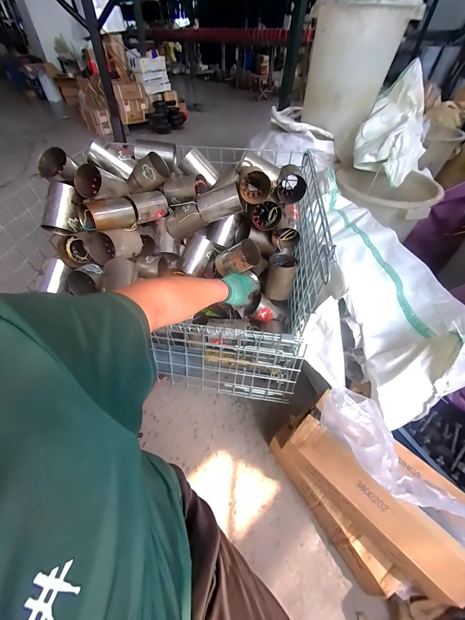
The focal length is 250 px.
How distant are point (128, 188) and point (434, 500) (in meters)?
1.048

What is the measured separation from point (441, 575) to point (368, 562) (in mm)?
151

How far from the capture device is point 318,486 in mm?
655

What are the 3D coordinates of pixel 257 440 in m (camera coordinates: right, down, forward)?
(0.078, 0.420, 0.837)

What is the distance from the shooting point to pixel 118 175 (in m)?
0.772

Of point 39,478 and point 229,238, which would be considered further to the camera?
point 229,238

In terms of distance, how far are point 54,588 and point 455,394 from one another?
3.111 ft

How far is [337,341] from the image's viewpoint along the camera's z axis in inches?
28.37

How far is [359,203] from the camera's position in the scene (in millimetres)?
1011

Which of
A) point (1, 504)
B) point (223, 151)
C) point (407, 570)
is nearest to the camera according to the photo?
point (1, 504)

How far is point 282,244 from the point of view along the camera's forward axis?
33.66 inches

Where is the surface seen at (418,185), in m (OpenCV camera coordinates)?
(0.815, -0.556, 1.091)

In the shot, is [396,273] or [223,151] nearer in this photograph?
[396,273]

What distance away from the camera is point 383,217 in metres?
0.974

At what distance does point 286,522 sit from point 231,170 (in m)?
1.084

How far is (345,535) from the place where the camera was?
630 millimetres

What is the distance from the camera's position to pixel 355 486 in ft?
1.845

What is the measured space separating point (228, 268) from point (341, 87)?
1.074 meters

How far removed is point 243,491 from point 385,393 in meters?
0.487

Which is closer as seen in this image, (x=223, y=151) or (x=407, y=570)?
(x=407, y=570)

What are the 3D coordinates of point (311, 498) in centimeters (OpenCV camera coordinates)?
(20.9, 50.2, 70.4)

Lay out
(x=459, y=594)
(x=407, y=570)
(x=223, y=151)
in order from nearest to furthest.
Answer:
(x=459, y=594), (x=407, y=570), (x=223, y=151)

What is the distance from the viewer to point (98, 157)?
0.741 metres
